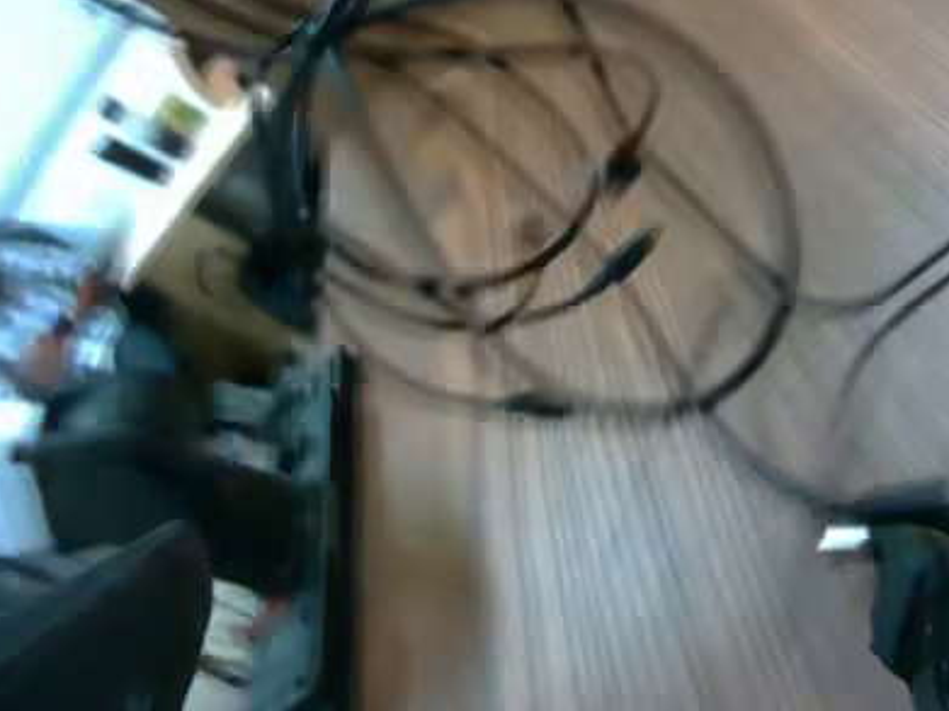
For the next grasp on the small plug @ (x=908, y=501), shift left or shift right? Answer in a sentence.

Relative to my fingers, the small plug @ (x=908, y=501) is on my right.

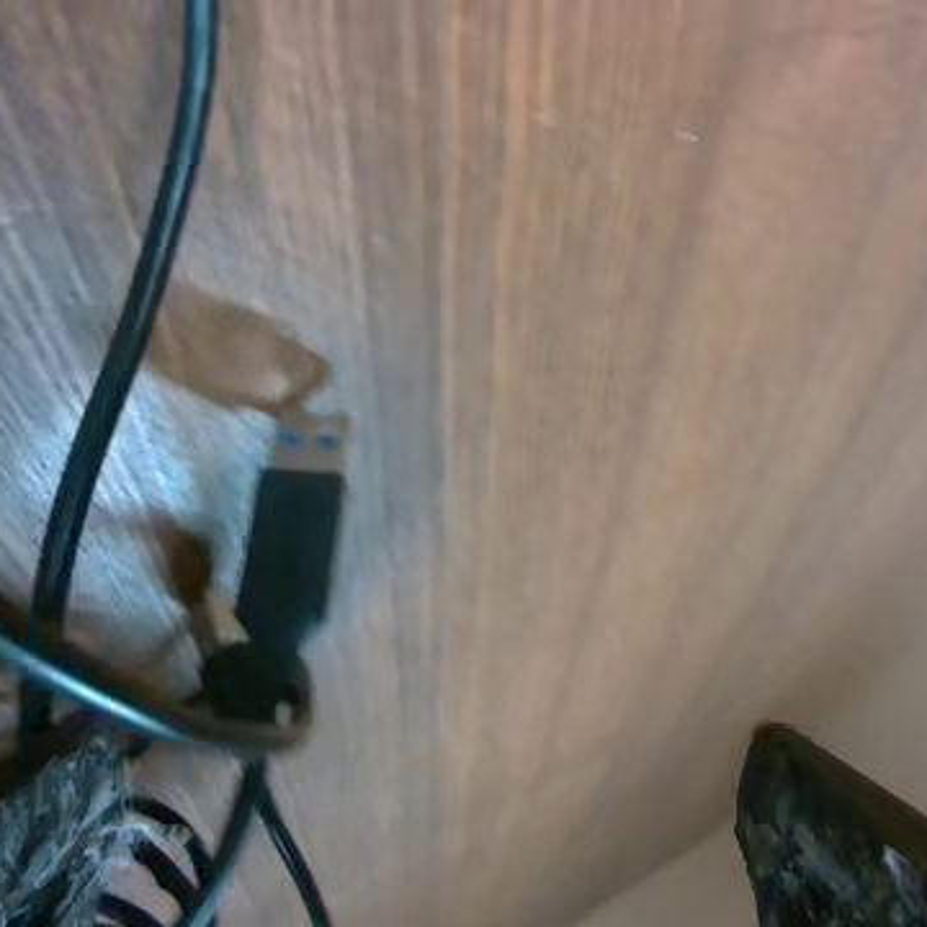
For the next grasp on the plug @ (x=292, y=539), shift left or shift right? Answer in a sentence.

Relative to my fingers, the plug @ (x=292, y=539) is on my left.

